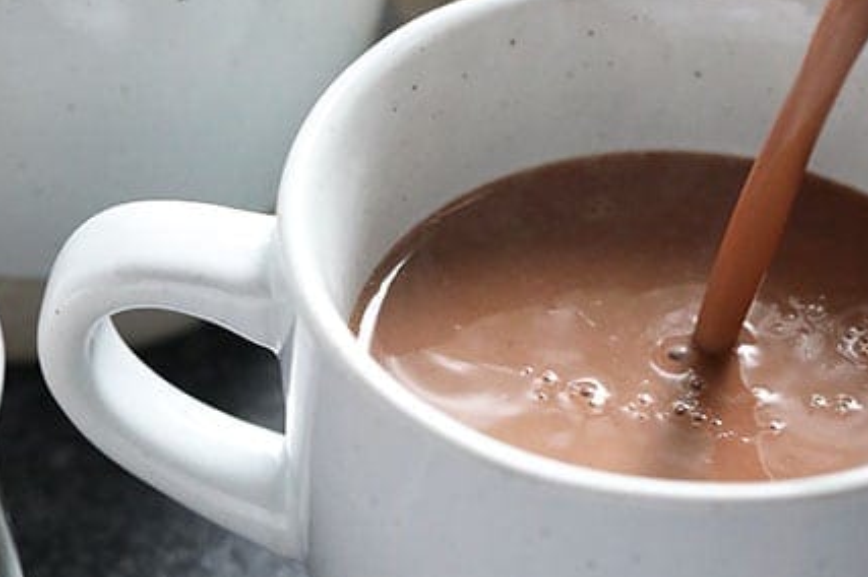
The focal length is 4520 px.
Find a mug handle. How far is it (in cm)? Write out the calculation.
Pixel: (147, 401)
Edge pixels: (120, 206), (279, 555)
Apparent size = √((279 − 120)² + (555 − 206)²) = 384 px
Physical size ≈ 4.5 cm
Distance from the camera = focal length × physical size / apparent size = 4520 × 4.5 / 384 = 53.0 cm
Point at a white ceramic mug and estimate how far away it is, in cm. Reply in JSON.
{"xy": [580, 571], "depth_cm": 49.3}
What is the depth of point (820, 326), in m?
0.55
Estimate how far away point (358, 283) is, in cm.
54.5
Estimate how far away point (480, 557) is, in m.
0.50
